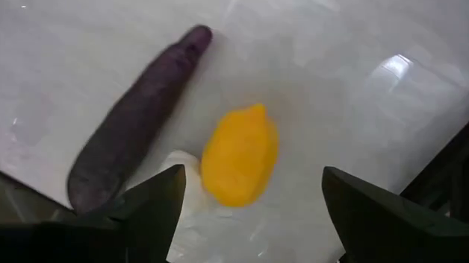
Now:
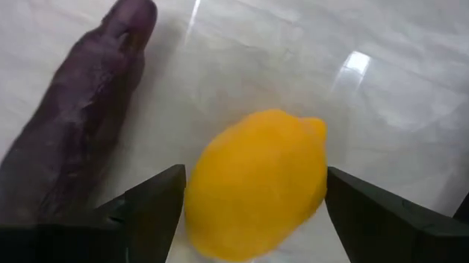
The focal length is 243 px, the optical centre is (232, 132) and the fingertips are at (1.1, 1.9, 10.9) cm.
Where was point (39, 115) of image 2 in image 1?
[128, 96]
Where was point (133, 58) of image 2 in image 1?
[193, 62]
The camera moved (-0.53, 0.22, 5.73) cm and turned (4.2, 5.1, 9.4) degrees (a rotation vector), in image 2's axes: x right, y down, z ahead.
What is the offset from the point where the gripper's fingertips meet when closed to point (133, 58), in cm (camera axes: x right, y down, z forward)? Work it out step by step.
Match in image 1: (193, 62)
Lens distortion: small
Without the rotation = (193, 62) rotated by (-4.2, -5.1, -9.4) degrees = (162, 89)
Disparity in y = 89 − 58 = 31 px
Pixels from centre = 89 − 132 = -43 px
Depth = (focal length × move down − pixels from centre × move ahead) / disparity = (243 × 0.22 − (-43) × 5.73) / 31 = (53.46 − (-246.39)) / 31 = 299.85 / 31 = 9.7 cm
Right of the camera = (x − centre x) × depth / focal length = (133 − 232) × 9.7 / 243 = -4.0 cm
Down from the camera = (y − centre y) × depth / focal length = (58 − 132) × 9.7 / 243 = -3.0 cm
From the fingertips = (right, down, depth) − fingertips = (-4.0, -3.0, 9.7) − (1.1, 1.9, 10.9) = (-5.1, -4.9, -1.2) cm
Would closing now pinch that exact spot? no
